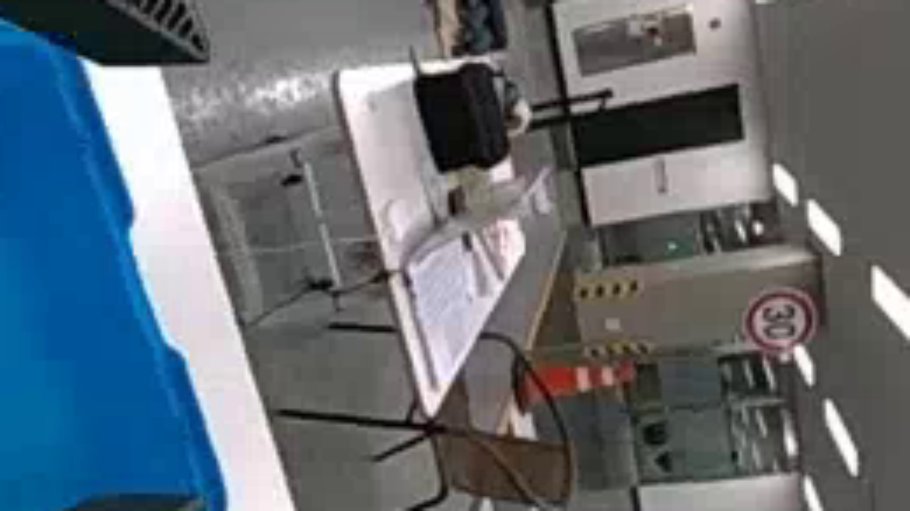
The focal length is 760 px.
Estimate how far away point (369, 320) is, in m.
2.932
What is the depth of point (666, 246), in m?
9.823
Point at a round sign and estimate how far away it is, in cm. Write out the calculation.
Pixel: (778, 323)
Opposite edges: (751, 334), (814, 303)
Span in pixels = √((814 - 751)² + (334 - 303)²) = 70 px
Actual span ≈ 44.3 cm
Distance from the camera = focal length · actual span / span in pixels = 760 · 44.3 / 70 = 481.0 cm
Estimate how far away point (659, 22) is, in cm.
877.1
